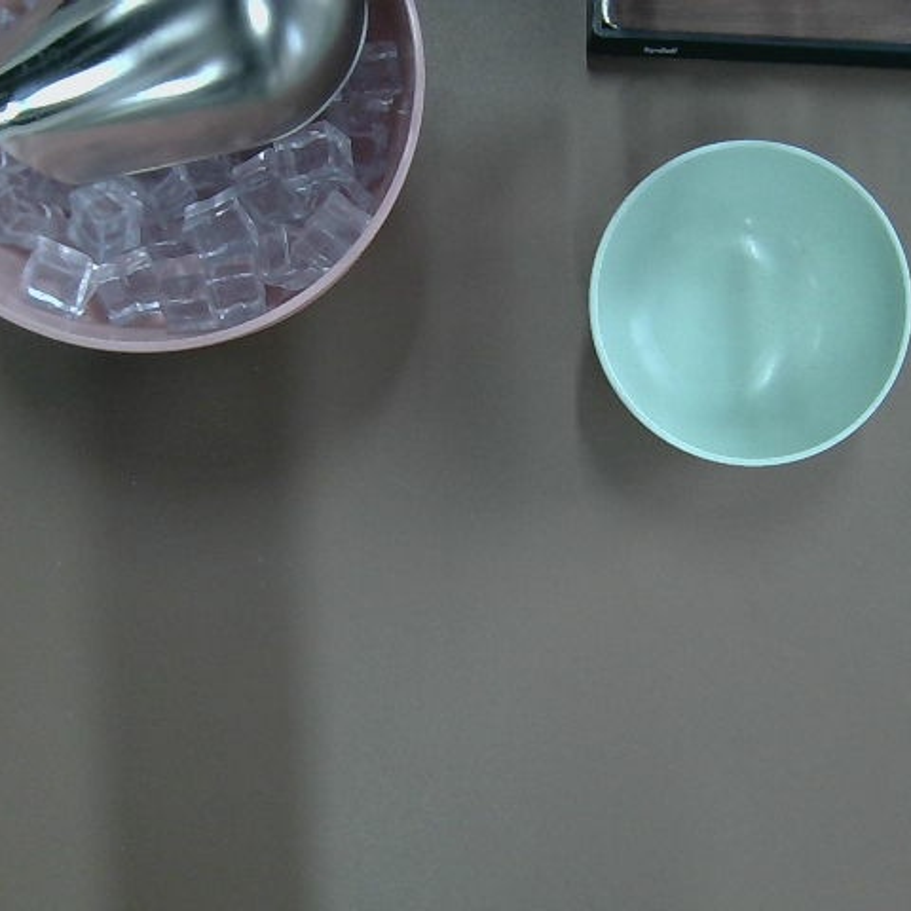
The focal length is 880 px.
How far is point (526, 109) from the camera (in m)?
0.42
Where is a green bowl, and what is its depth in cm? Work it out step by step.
Pixel: (750, 295)
Opposite edges: (751, 141), (751, 464)
Size in pixels = 464 − 141 = 323 px
Physical size ≈ 13.6 cm
Distance = focal length × physical size ÷ size in pixels = 880 × 13.6 ÷ 323 = 37.1 cm
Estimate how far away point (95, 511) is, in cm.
39.9
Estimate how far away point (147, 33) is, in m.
0.31
